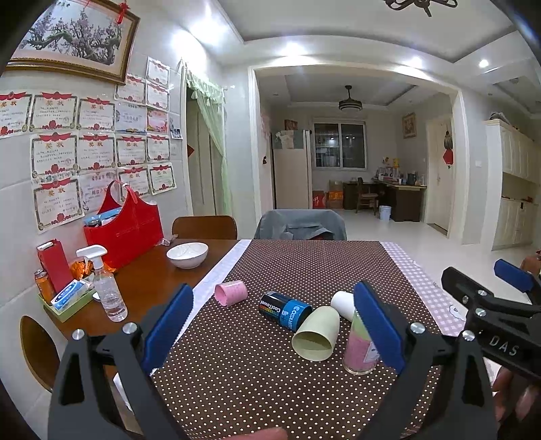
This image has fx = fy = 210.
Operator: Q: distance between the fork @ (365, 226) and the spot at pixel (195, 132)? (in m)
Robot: Can't see any fork.
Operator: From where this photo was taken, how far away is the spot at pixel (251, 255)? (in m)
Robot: 0.73
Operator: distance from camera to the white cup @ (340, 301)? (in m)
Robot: 0.41
